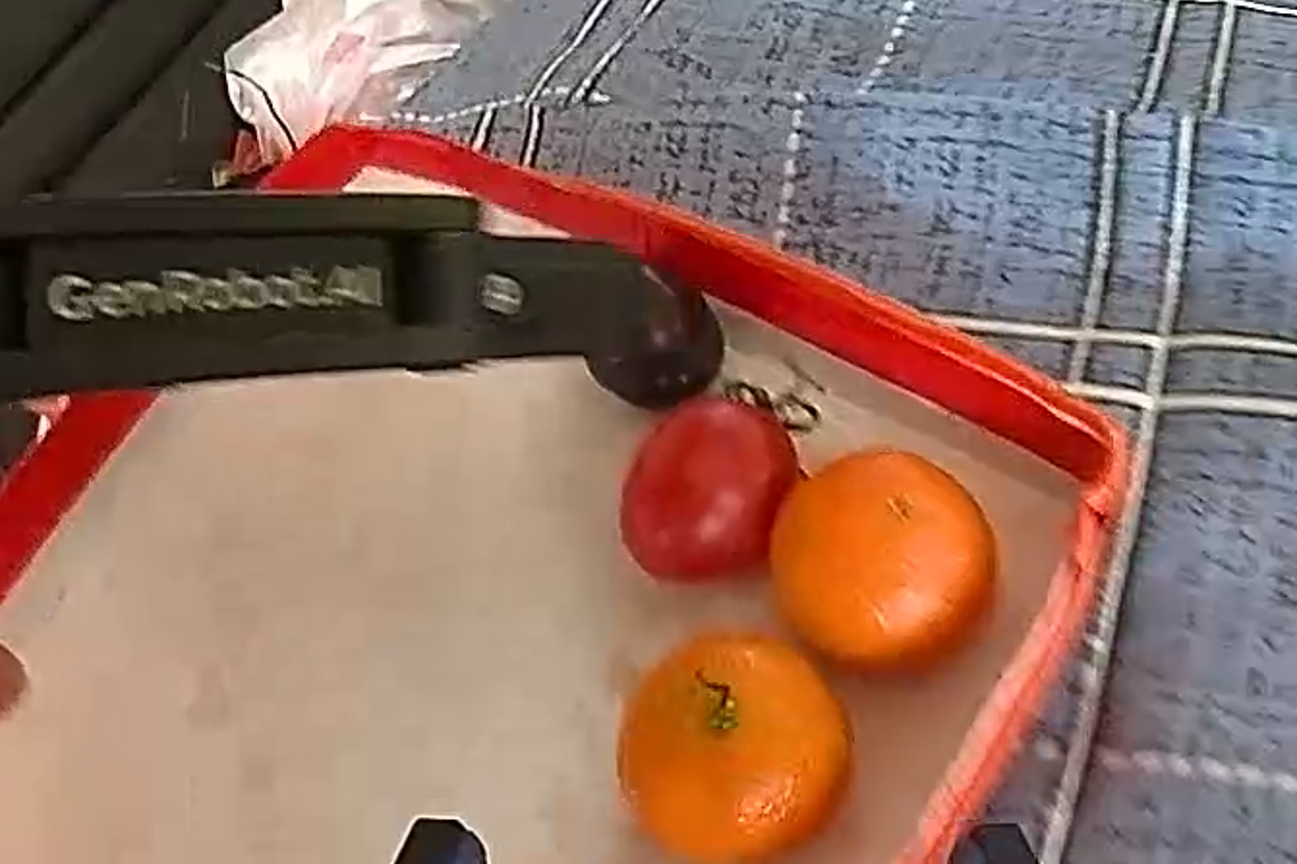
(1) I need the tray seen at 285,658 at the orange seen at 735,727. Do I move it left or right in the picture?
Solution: Right.
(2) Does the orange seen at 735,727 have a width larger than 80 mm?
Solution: No.
